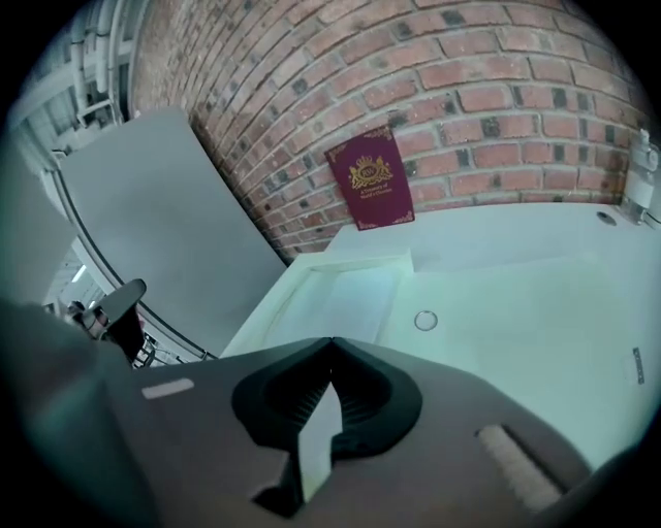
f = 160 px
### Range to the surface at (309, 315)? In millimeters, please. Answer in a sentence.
Along the camera's viewing axis, the surface at (309, 315) is 268 mm out.

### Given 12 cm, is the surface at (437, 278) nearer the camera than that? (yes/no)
no

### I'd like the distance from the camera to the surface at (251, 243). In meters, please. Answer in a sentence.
The camera sees the surface at (251, 243) at a depth of 0.587 m.

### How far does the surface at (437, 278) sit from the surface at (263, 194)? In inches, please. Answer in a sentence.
Measured in 3D, the distance from the surface at (263, 194) to the surface at (437, 278) is 24.2 in.

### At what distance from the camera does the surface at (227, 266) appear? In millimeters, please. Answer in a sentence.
The surface at (227, 266) has a depth from the camera of 509 mm.

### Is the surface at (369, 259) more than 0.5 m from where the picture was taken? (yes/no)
no

